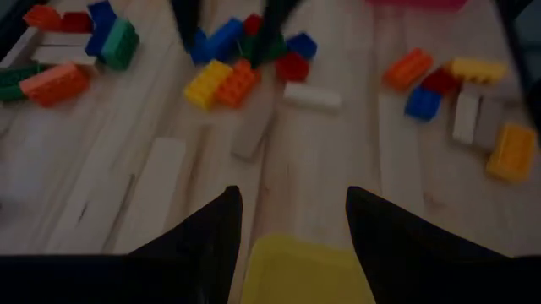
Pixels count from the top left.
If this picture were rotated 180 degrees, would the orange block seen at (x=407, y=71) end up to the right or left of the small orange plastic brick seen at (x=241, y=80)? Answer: left
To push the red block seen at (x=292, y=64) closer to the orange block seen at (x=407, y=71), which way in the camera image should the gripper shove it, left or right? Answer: right
